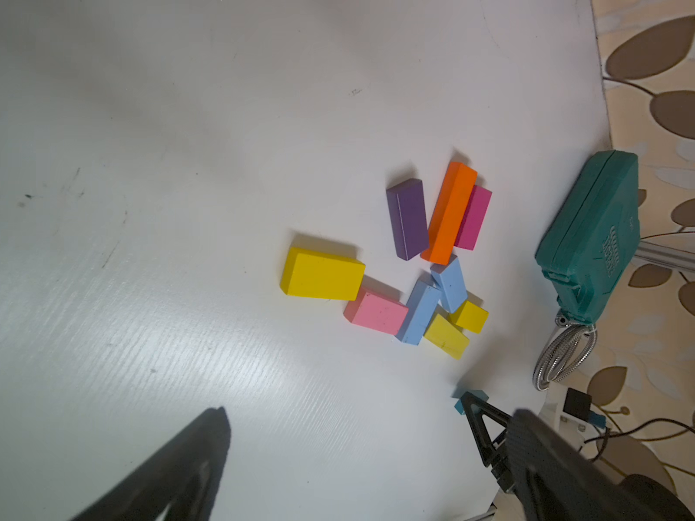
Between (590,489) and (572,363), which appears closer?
(590,489)

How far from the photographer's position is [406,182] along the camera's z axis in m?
0.238

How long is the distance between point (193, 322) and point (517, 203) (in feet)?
1.175

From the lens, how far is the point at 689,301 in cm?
59.1

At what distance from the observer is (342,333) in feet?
0.848

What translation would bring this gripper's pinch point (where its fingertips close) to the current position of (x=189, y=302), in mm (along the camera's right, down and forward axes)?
(-103, -26, 92)

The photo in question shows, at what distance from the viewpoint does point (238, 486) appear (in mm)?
251

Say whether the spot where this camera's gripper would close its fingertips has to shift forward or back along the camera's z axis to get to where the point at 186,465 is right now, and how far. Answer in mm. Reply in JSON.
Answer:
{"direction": "back", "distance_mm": 17}

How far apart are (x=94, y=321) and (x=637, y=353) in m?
0.946

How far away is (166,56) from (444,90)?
0.634ft

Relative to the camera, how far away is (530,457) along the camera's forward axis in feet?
0.260

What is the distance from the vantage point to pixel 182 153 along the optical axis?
16.1 cm

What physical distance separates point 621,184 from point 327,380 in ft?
1.472

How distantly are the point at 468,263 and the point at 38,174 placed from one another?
1.100ft

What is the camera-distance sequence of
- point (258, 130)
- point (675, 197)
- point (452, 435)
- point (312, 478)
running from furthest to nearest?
point (675, 197) > point (452, 435) > point (312, 478) > point (258, 130)

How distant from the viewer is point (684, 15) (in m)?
0.290

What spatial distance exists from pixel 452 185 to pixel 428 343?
173 millimetres

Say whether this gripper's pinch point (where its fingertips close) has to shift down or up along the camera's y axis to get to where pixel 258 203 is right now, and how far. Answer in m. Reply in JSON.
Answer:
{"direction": "up", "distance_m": 0.084}

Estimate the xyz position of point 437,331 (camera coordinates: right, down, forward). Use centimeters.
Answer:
(10.1, 7.4, 31.6)

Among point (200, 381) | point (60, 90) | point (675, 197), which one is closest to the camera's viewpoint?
point (60, 90)

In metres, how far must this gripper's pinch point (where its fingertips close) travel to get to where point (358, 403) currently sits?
0.222

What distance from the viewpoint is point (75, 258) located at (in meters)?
0.154

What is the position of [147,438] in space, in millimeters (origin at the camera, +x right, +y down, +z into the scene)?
(-129, 108, 200)

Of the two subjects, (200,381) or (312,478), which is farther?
(312,478)

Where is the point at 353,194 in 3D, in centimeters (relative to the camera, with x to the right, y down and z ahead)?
(0.6, -4.7, 22.1)

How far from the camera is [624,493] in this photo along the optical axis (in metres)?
0.059

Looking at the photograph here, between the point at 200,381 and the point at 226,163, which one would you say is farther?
the point at 200,381
